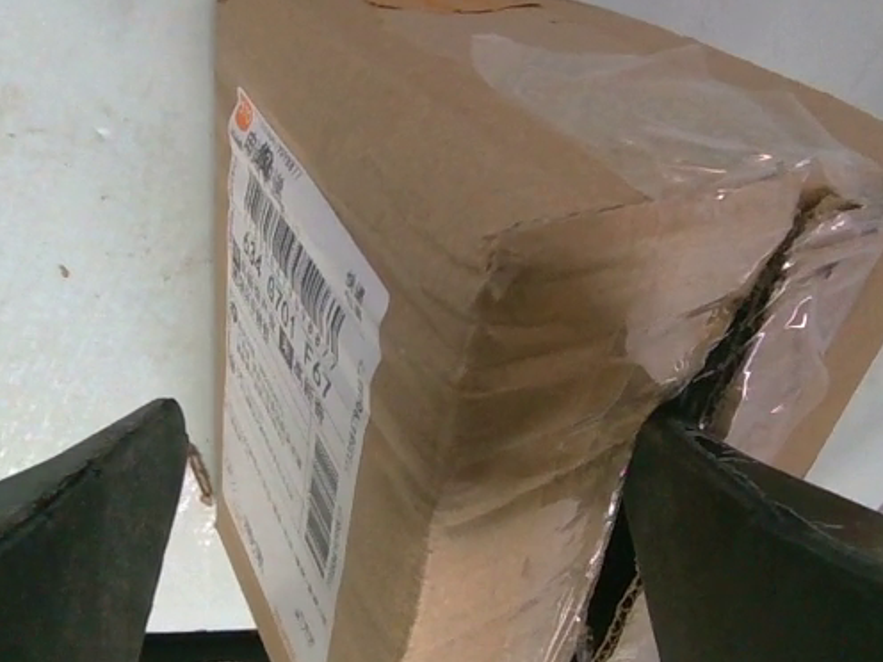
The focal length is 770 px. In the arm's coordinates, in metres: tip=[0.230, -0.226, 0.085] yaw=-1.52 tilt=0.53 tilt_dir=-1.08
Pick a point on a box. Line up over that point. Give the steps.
Box: at (524, 180)
Spot straight below the gripper: (260, 227)
Error right in the image ~ 0.005 m
Error up in the image ~ 0.062 m
Image right, in the arm's axes = (cos(yaw), sin(yaw)) = (cos(-1.52), sin(-1.52)) = (0.051, -0.999)
Image up, in the arm's axes = (-sin(yaw), cos(yaw)) = (0.999, 0.051)
Move = error right * image right + error up * image up = 0.005 * (0.051, -0.999) + 0.062 * (0.999, 0.051) = (0.062, -0.002) m
Target = tip + move = (0.230, -0.226) + (0.062, -0.002) = (0.292, -0.228) m
Distance to move = sqrt(0.062**2 + (-0.002)**2) = 0.062 m
Lined up to begin with (within 0.02 m)? 0.062 >= 0.02, so no
